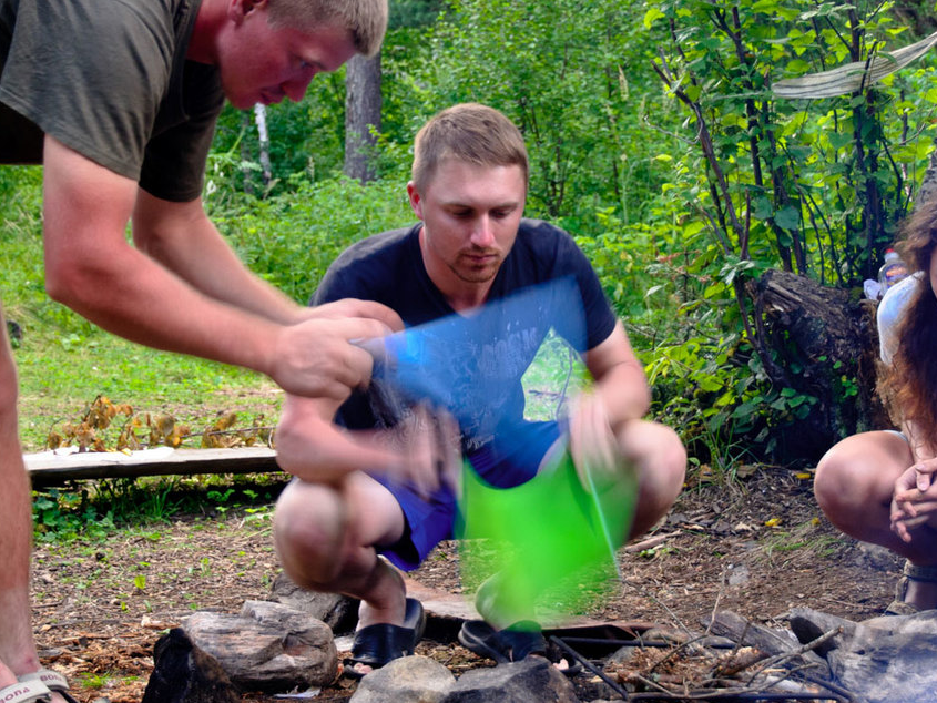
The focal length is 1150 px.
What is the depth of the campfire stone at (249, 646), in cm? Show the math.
Opposite edges: (194, 642), (330, 629)
True size ≈ 30.5 cm
Size in the image = √((330 - 194)² + (642 - 629)²) = 137 px
Depth = focal length · true size / size in the image = 1150 · 30.5 / 137 = 256.0 cm
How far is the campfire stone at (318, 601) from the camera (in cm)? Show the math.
Opposite edges: (270, 589), (358, 620)
True size ≈ 25.3 cm
Size in the image = √((358 - 270)² + (620 - 589)²) = 93 px
Depth = focal length · true size / size in the image = 1150 · 25.3 / 93 = 312.8 cm
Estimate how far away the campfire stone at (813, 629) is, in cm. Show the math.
Opposite edges: (787, 613), (853, 636)
True size ≈ 16.2 cm
Size in the image = √((853 - 787)² + (636 - 613)²) = 70 px
Depth = focal length · true size / size in the image = 1150 · 16.2 / 70 = 266.1 cm
